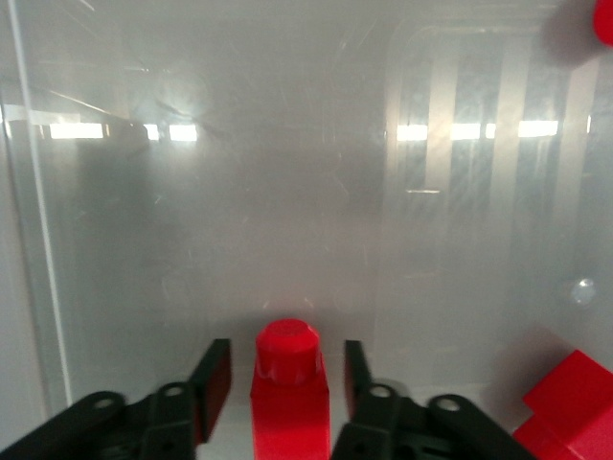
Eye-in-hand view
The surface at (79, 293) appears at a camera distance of 164 millimetres.
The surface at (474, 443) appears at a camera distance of 91 millimetres.
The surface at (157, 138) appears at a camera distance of 152 millimetres.
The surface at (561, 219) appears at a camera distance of 169 millimetres.
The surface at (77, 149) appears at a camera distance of 151 millimetres.
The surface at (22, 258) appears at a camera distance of 160 millimetres.
